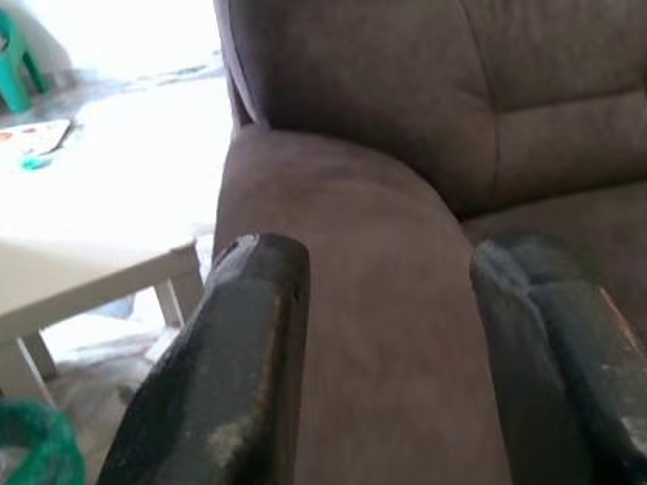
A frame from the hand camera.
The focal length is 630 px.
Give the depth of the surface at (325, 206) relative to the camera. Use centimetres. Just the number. 58.6
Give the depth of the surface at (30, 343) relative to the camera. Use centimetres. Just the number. 123.2
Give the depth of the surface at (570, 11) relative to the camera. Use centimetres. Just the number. 77.4
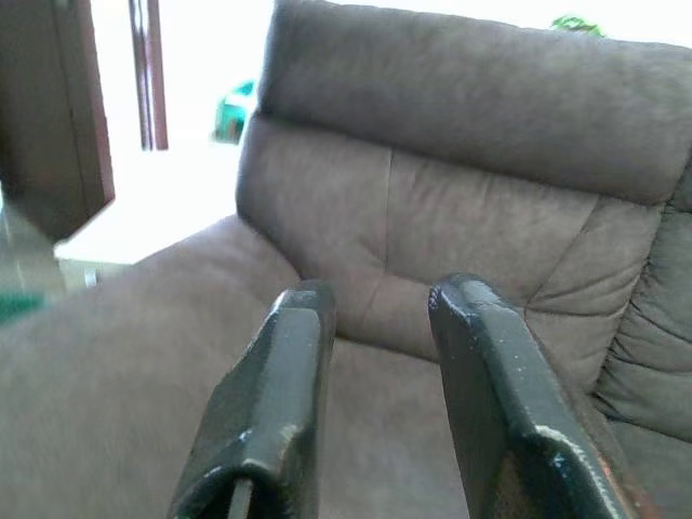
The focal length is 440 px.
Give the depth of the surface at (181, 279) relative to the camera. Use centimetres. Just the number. 57.6
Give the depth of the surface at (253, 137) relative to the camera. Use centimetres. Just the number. 74.3
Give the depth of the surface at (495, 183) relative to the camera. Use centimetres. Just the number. 66.1
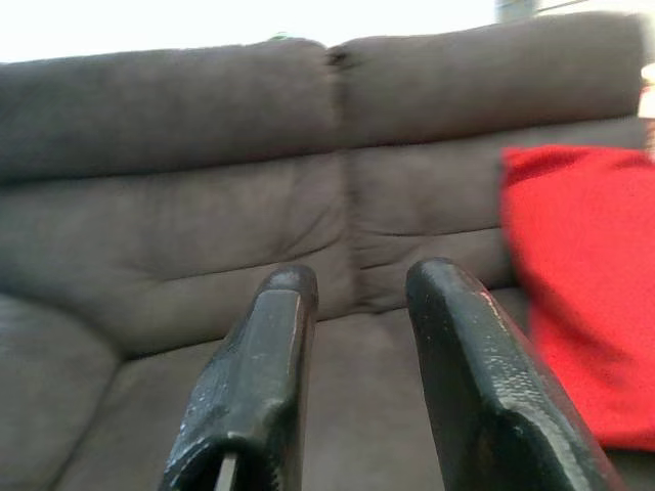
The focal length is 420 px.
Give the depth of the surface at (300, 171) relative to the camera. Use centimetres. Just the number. 79.3
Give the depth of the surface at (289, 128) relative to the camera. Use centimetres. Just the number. 76.9
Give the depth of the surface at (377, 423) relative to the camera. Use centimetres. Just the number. 50.7
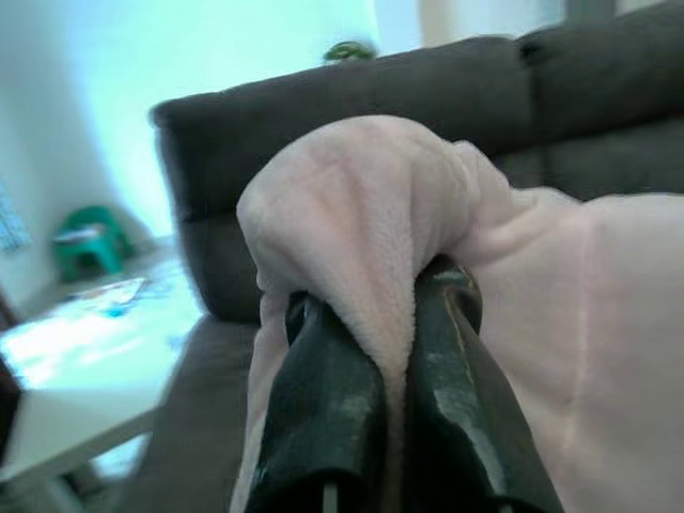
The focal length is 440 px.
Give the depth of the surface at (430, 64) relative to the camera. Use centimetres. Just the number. 77.7
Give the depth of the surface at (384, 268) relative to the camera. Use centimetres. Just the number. 6.6
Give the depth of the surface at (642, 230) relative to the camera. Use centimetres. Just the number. 11.3
